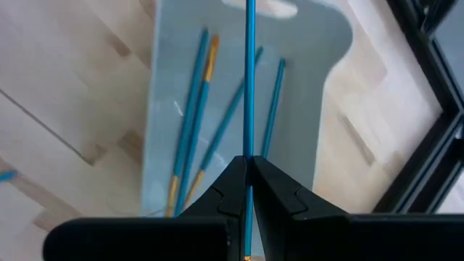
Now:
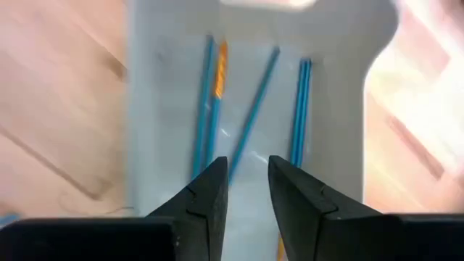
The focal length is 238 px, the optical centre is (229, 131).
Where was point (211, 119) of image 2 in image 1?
[199, 101]
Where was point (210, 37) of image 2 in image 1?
[205, 30]
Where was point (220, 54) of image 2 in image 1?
[212, 45]
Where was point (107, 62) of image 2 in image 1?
[112, 42]
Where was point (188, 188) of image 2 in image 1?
on the gripper
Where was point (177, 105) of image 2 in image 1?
[172, 86]
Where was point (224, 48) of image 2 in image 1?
[216, 40]
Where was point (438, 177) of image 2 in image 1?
[369, 164]
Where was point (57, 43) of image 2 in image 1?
[63, 15]
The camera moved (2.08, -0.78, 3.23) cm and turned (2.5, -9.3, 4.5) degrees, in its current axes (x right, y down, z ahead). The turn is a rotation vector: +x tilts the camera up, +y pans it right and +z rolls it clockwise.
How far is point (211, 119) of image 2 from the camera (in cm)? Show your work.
Match in image 1: (199, 101)
Lens distortion: small
Without the rotation = (199, 101) rotated by (-2.5, 9.3, -4.5) degrees = (236, 113)
Parallax in x = 236 - 211 = 25 px
Pixels from centre = 236 - 229 = 7 px
Depth = (focal length * move right - pixels from centre * move ahead) / parallax = (238 * 2.08 - 7 * 3.23) / 25 = (495.04 - 22.61) / 25 = 472.43 / 25 = 18.9 cm
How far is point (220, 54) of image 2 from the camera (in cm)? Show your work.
Match in image 1: (212, 45)
Lens distortion: small
Without the rotation = (212, 45) rotated by (-2.5, 9.3, -4.5) degrees = (244, 57)
Parallax in x = 244 - 220 = 24 px
Pixels from centre = 244 - 229 = 15 px
Depth = (focal length * move right - pixels from centre * move ahead) / parallax = (238 * 2.08 - 15 * 3.23) / 24 = (495.04 - 48.45) / 24 = 446.59 / 24 = 18.6 cm
